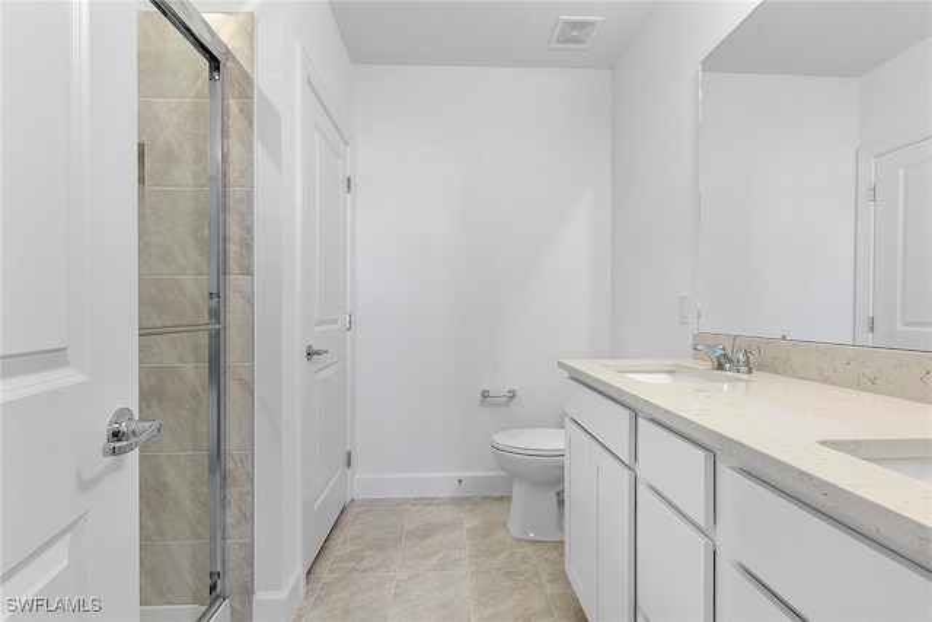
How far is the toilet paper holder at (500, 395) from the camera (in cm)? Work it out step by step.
Edge pixels: (479, 394), (516, 394)
Real size: about 20.9 cm
Apparent size = 516 - 479 = 37 px
Focal length: about 460 px
Depth = focal length * real size / apparent size = 460 * 20.9 / 37 = 259.8 cm
